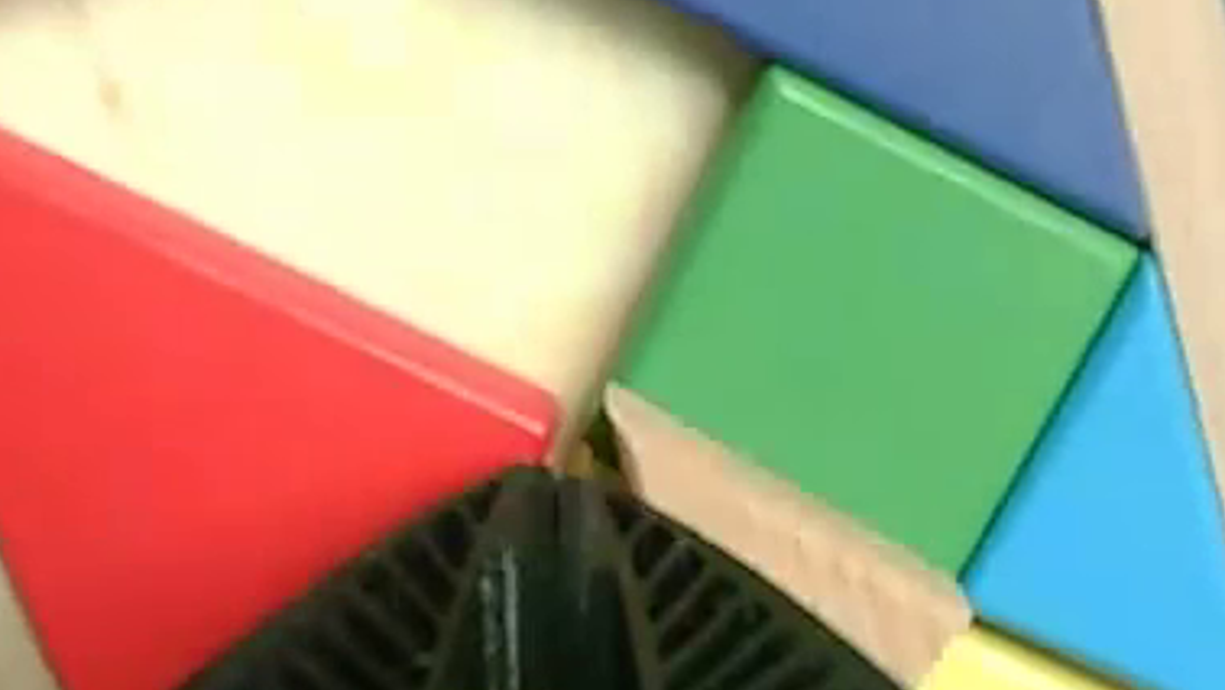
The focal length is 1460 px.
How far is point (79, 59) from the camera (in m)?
0.123
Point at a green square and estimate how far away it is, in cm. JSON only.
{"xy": [873, 315], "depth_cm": 12.2}
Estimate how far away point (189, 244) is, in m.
0.122
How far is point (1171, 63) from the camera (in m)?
0.119
